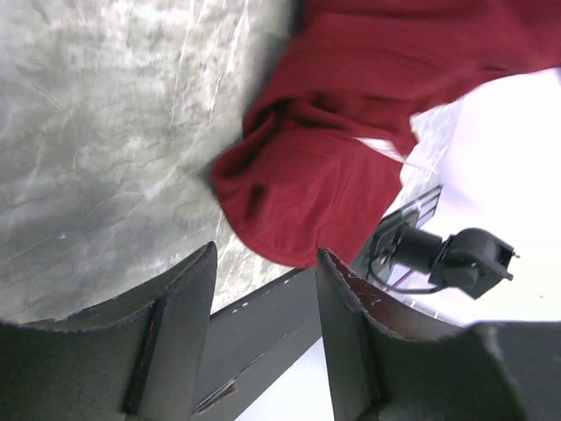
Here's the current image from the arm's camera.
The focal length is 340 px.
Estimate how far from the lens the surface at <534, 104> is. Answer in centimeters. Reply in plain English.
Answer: The camera sees the surface at <534, 104> at a depth of 62.6 centimeters.
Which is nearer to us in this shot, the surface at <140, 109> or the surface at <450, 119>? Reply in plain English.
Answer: Checking the surface at <140, 109> against the surface at <450, 119>, the one with less depth is the surface at <140, 109>.
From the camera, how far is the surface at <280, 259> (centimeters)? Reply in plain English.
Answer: The distance from the camera to the surface at <280, 259> is 26.4 centimeters.
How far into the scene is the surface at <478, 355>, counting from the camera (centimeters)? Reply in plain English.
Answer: From the lens, the surface at <478, 355> is about 3.4 centimeters away.
